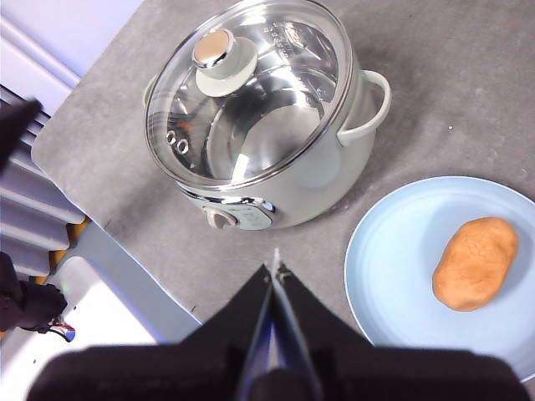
object length the brown potato	9.0 cm.
the brown potato camera distance	32.0 cm.
the plate depth value	40.2 cm.
